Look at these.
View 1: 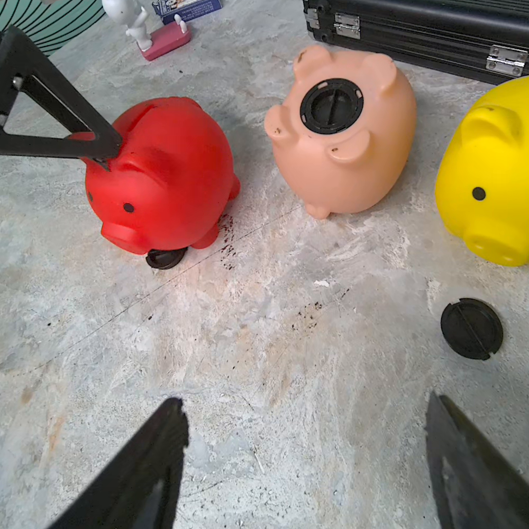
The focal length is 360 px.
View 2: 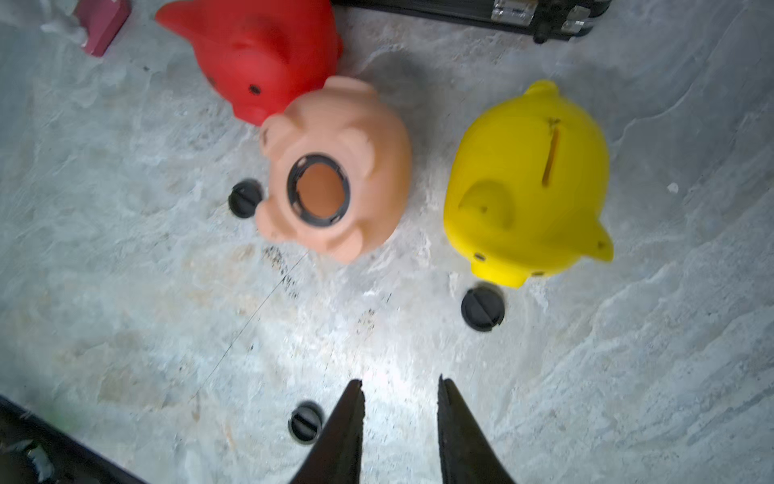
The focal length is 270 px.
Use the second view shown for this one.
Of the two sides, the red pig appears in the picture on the left.
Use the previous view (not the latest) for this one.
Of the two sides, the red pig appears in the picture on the left.
